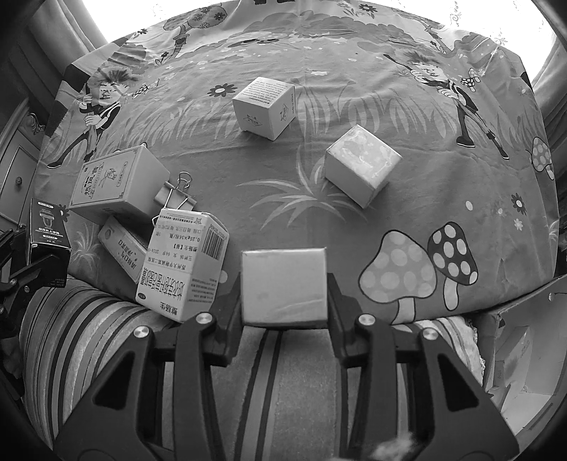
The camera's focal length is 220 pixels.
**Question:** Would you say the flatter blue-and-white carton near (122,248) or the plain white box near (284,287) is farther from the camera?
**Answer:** flatter blue-and-white carton

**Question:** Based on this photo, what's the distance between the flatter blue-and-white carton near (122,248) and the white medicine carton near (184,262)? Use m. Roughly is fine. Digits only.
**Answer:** 0.07

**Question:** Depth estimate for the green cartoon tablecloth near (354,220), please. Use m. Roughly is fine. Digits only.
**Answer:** 0.16

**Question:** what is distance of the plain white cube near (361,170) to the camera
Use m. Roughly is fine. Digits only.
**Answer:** 0.14

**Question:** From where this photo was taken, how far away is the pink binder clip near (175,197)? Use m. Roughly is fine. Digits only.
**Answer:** 0.16

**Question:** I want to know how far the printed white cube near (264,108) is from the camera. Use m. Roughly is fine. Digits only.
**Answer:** 0.16

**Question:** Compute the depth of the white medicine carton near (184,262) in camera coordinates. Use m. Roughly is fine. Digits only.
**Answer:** 0.12

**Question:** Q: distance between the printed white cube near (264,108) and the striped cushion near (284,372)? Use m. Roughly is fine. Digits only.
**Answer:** 0.18

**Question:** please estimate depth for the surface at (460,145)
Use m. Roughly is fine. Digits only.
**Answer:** 0.18

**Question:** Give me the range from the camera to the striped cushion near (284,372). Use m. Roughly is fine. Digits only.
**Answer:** 0.09

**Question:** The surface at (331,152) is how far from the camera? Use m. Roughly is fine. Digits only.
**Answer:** 0.14

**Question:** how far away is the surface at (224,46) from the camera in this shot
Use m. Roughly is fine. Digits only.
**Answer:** 0.30

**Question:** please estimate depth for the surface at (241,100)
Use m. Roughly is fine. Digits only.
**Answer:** 0.16

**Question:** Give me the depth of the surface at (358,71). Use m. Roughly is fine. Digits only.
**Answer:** 0.23

